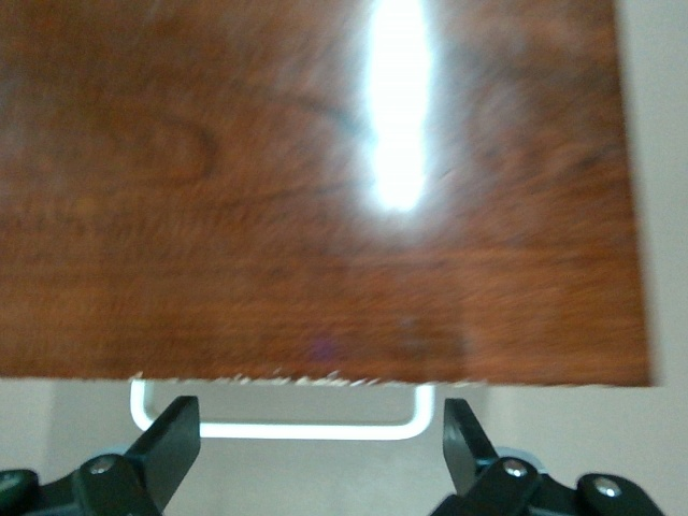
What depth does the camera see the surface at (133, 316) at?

approximately 18.2 cm

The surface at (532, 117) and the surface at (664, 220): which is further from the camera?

the surface at (664, 220)

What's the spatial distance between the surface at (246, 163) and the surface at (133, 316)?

approximately 8.5 cm

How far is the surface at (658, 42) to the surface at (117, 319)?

approximately 58.5 cm

